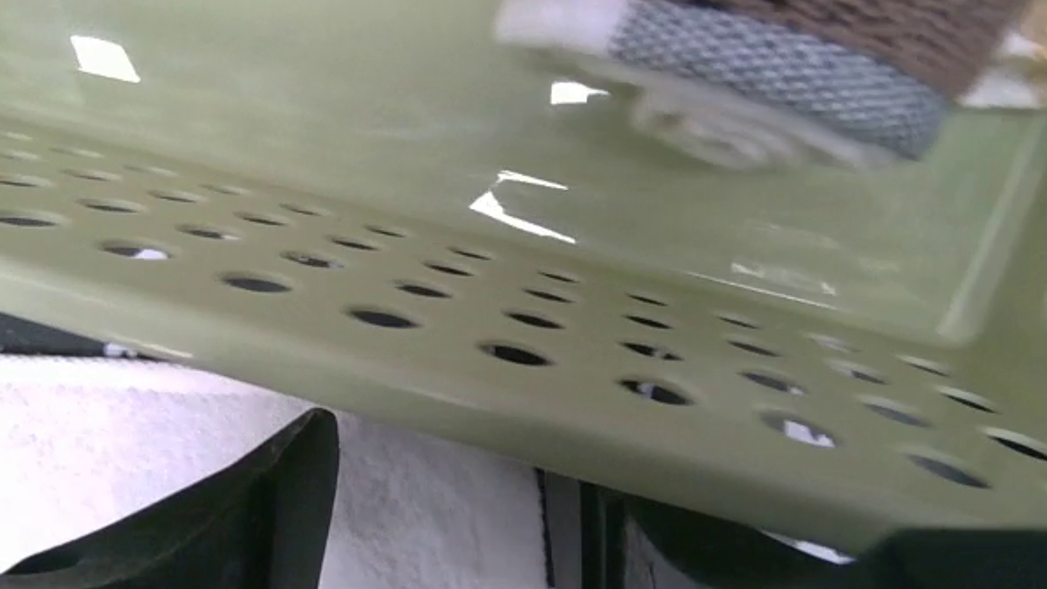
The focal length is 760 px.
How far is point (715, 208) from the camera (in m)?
0.139
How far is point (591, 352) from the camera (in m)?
0.089
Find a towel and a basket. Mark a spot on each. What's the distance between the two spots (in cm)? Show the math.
Towel: at (800, 25), depth ≈ 7.5 cm
Basket: at (167, 127), depth ≈ 15.4 cm
Gap across the image ≈ 9.6 cm
Depth gap = 15.4 − 7.5 = 7.9 cm
Straight-line distance = √(gap across the image² + depth gap²) = √(9.6² + 7.9²) = 12.4 cm
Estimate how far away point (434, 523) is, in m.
0.164
